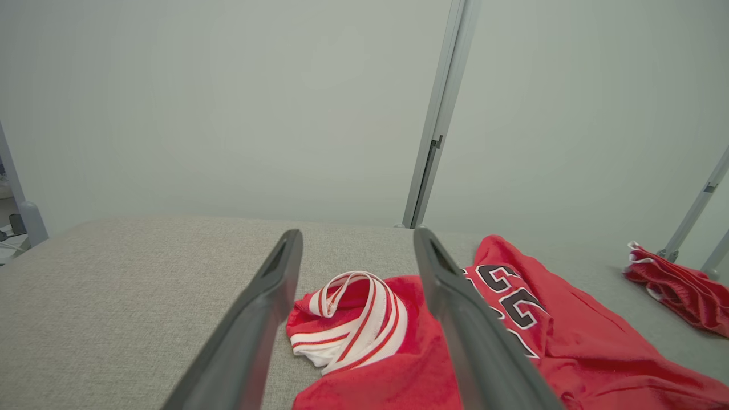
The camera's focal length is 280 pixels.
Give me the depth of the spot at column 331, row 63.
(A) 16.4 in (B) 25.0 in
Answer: B
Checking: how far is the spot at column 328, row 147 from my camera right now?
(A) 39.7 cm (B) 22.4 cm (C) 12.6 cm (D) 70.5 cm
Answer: D
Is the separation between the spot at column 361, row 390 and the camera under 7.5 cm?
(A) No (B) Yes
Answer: A
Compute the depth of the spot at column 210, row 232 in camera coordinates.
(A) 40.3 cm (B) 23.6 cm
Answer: A
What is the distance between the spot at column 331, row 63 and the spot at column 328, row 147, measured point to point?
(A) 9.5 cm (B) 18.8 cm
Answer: B
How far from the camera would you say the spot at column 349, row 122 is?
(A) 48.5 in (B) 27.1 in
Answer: B
